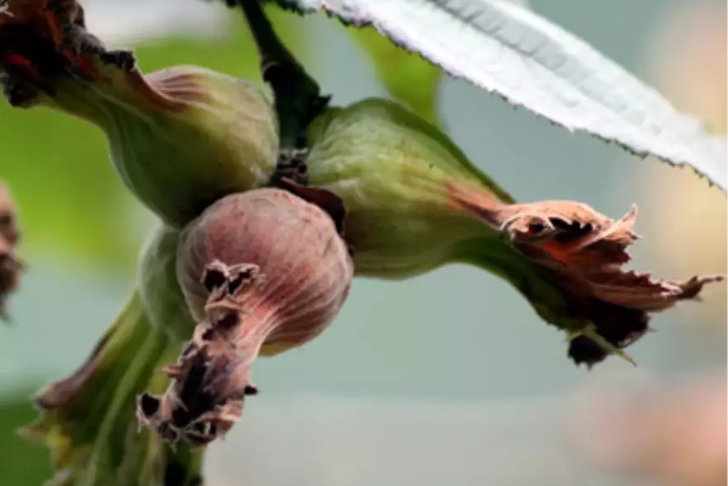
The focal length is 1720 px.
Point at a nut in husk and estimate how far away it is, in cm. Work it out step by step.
Pixel: (483, 228)
Edge pixels: (310, 138), (655, 311)
Size in pixels = sqrt((655 - 310)^2 + (311 - 138)^2) = 386 px
Physical size: about 4.1 cm
Depth = focal length * physical size / size in pixels = 1720 * 4.1 / 386 = 18.3 cm
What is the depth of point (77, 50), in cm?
16.9
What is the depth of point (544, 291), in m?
0.185
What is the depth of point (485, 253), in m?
0.187
